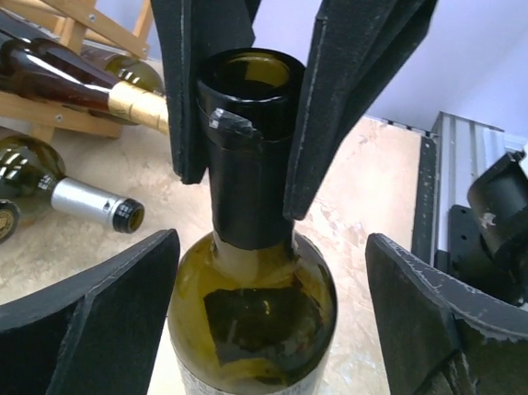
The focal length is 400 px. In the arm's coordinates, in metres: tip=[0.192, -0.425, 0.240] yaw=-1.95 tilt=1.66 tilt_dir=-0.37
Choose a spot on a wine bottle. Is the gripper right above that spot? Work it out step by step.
Wine bottle: pixel (0, 160)
Going straight down, the gripper lands at: (271, 241)
Error right in the image: about -0.217 m
Error up in the image: about 0.147 m
Image right, in the arm's axes = (cos(yaw), sin(yaw)) = (cos(-1.95), sin(-1.95)) = (-0.370, -0.929)
Image up, in the arm's axes = (-sin(yaw), cos(yaw)) = (0.929, -0.370)
Move = error right * image right + error up * image up = -0.217 * (-0.370, -0.929) + 0.147 * (0.929, -0.370) = (0.217, 0.147) m
Goal = tip + move = (0.192, -0.425) + (0.217, 0.147) = (0.409, -0.278) m
Distance to move = sqrt(0.217^2 + 0.147^2) = 0.262 m
Lined up (within 0.02 m)? 0.262 >= 0.02, so no
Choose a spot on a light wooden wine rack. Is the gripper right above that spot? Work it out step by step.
Light wooden wine rack: pixel (54, 6)
Going straight down, the gripper lands at: (271, 241)
Error right in the image: about -0.200 m
Error up in the image: about 0.262 m
Image right, in the arm's axes = (cos(yaw), sin(yaw)) = (cos(-1.95), sin(-1.95)) = (-0.370, -0.929)
Image up, in the arm's axes = (-sin(yaw), cos(yaw)) = (0.929, -0.370)
Move = error right * image right + error up * image up = -0.200 * (-0.370, -0.929) + 0.262 * (0.929, -0.370) = (0.317, 0.089) m
Goal = tip + move = (0.192, -0.425) + (0.317, 0.089) = (0.509, -0.336) m
Distance to move = sqrt(0.317^2 + 0.089^2) = 0.329 m
Lined up (within 0.02 m)? 0.329 >= 0.02, so no
